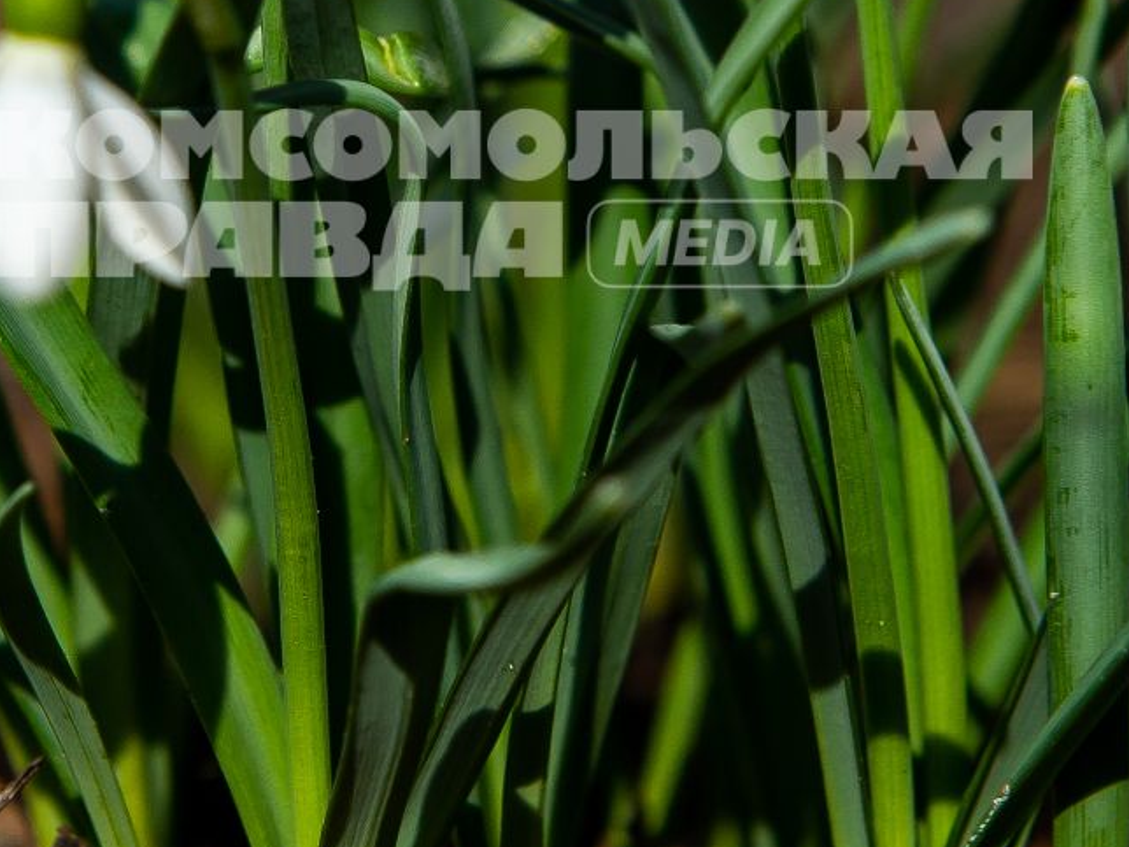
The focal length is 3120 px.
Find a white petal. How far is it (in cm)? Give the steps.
Position in the image: (27, 170)
Edges: (23, 298), (27, 42)
Span in the image = sqrt((27 - 23)^2 + (298 - 42)^2) = 256 px
Actual span ≈ 2.0 cm
Distance from the camera = focal length * actual span / span in the image = 3120 * 2.0 / 256 = 24.4 cm
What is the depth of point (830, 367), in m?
0.290
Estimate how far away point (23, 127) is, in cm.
24.4
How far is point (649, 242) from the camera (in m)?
0.298
